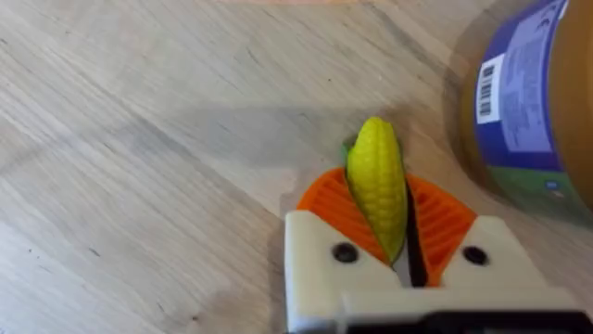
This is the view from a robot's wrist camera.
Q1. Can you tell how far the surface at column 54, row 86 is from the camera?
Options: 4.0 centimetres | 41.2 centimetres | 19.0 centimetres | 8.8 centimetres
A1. 19.0 centimetres

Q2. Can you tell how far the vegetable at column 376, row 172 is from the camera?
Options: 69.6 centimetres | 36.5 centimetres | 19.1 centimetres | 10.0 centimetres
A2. 19.1 centimetres

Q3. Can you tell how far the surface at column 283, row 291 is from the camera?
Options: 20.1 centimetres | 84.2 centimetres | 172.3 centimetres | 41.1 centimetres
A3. 20.1 centimetres

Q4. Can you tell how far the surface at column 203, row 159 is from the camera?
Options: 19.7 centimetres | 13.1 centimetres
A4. 19.7 centimetres

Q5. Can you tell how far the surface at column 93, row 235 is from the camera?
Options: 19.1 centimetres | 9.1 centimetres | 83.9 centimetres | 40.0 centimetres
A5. 19.1 centimetres

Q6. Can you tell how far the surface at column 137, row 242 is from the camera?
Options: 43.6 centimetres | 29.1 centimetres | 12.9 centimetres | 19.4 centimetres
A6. 19.4 centimetres

